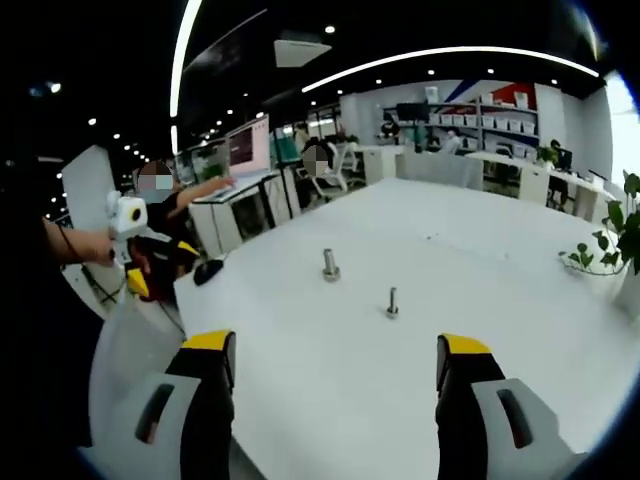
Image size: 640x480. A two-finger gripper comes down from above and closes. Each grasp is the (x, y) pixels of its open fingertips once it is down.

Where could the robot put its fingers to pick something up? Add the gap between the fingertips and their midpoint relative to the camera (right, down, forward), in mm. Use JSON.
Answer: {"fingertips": [[318, 267], [341, 259]], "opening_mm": 49, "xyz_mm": [5, 37, 424]}

